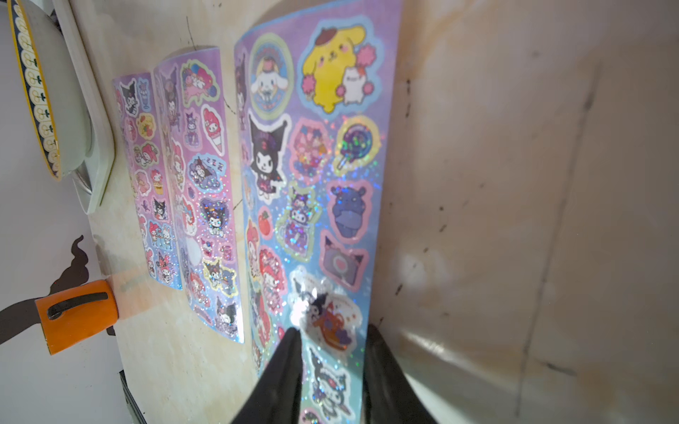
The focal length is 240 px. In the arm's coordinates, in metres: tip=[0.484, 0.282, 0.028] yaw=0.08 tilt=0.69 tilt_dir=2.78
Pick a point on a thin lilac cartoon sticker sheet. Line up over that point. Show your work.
Thin lilac cartoon sticker sheet: at (138, 118)
Going straight down, the gripper lands at: (332, 339)
Error right in the picture ≈ -0.200 m
Error up in the picture ≈ 0.094 m
Picture right, in the arm's axes = (cos(yaw), sin(yaw)) = (cos(0.08), sin(0.08)) = (0.997, 0.080)
Picture up, in the arm's axes = (-sin(yaw), cos(yaw)) = (-0.080, 0.997)
Move = error right · picture right + error up · picture up = -0.200 · (0.997, 0.080) + 0.094 · (-0.080, 0.997) = (-0.207, 0.078) m
Goal = tip + move = (0.484, 0.282) + (-0.207, 0.078) = (0.277, 0.360) m
Length of the move = √((-0.207)² + 0.078²) = 0.221 m
Lined up already (within 0.02 m)? 0.221 ≥ 0.02, so no
